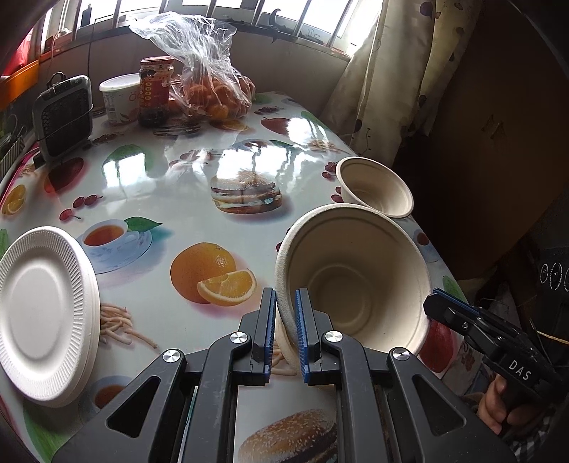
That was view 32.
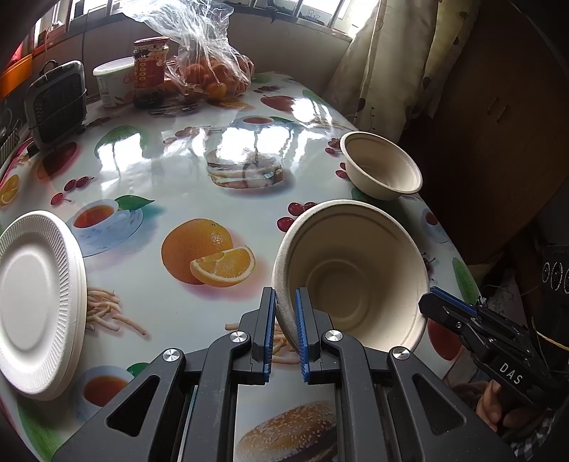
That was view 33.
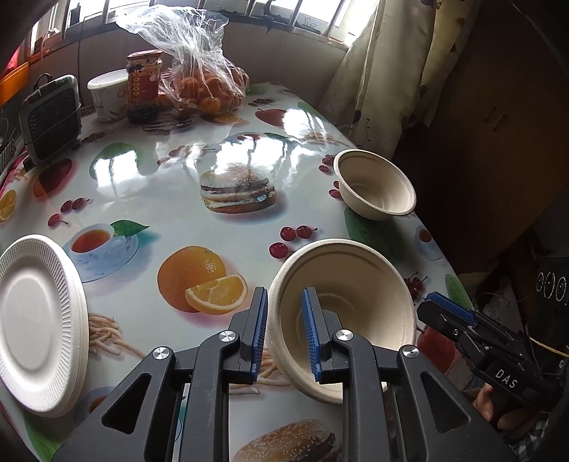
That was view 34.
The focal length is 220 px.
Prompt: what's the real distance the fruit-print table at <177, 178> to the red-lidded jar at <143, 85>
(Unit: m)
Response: 0.203

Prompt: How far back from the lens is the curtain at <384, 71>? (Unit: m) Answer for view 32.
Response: 0.421

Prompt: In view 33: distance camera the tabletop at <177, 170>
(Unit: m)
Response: 0.223

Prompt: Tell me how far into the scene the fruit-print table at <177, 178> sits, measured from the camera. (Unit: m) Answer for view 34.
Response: 0.243

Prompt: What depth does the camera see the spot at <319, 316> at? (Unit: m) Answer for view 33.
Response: 0.095

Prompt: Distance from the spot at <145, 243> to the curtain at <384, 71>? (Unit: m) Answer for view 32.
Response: 0.665

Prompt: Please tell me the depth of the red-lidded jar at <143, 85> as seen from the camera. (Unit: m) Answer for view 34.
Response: 0.239

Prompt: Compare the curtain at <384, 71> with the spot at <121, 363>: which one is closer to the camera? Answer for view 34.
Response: spot at <121, 363>

